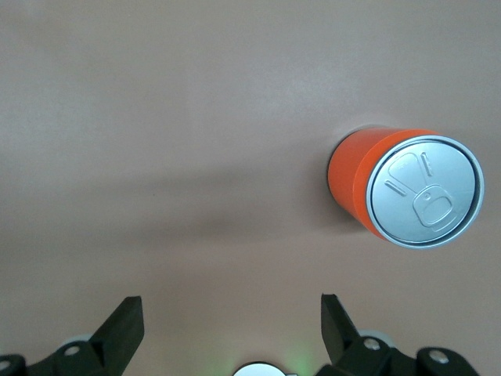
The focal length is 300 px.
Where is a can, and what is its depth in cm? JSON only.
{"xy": [411, 184], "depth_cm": 42.2}
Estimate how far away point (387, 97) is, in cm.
58.8
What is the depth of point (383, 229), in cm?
43.6
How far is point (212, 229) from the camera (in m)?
0.651
